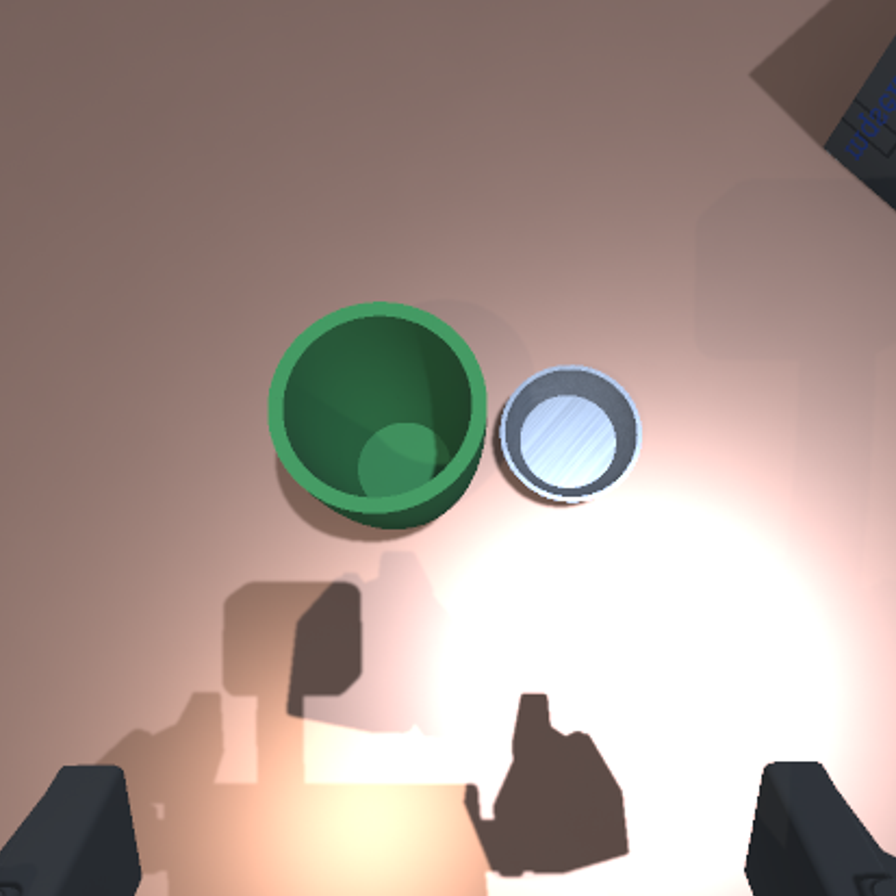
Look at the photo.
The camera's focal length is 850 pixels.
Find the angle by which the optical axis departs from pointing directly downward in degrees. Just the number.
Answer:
15
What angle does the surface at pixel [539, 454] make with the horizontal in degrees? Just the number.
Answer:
1
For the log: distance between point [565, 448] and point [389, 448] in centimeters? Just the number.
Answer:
6.8
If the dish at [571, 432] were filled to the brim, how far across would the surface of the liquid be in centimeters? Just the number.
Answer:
4.9
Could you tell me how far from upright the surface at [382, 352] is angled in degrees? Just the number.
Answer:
4
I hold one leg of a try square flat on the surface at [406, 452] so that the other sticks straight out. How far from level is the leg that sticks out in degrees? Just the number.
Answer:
90
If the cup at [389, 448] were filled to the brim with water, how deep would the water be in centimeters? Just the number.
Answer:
8.2
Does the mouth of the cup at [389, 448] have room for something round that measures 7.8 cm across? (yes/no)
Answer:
no
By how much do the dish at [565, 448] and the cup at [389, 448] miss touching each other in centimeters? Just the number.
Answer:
1.2
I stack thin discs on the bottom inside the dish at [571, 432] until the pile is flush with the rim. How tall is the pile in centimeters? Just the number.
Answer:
1.3
